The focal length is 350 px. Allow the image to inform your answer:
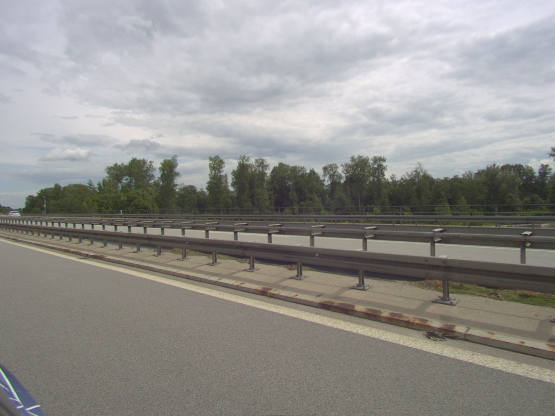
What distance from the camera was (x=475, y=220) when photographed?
56.2 ft

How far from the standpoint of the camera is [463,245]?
6.07 metres

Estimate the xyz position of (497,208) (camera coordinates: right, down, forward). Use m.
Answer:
(11.19, 0.03, 17.58)

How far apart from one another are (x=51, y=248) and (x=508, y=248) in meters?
15.9

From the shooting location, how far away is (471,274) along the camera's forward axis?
4362 millimetres

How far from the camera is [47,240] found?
57.6ft

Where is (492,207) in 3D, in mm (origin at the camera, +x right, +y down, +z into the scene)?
(11015, -32, 17723)

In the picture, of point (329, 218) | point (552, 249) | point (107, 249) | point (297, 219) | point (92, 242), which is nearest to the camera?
point (552, 249)

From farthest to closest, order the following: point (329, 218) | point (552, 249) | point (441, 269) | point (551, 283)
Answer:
point (329, 218), point (552, 249), point (441, 269), point (551, 283)

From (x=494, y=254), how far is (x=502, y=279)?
17.2 feet

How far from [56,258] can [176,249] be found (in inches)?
229

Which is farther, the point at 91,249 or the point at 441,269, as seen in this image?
the point at 91,249

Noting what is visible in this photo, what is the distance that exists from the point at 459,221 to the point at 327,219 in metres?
8.02

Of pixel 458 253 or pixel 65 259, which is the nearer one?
pixel 458 253

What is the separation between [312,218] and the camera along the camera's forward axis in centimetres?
2380

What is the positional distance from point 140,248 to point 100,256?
49.2 inches

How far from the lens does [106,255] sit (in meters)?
11.4

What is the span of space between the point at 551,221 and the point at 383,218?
25.5 feet

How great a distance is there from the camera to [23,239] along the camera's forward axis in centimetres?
1928

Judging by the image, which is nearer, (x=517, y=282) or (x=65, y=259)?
(x=517, y=282)

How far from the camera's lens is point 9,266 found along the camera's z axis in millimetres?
9917

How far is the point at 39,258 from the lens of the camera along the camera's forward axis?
466 inches

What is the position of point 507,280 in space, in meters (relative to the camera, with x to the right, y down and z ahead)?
(2.71, 0.83, 4.07)
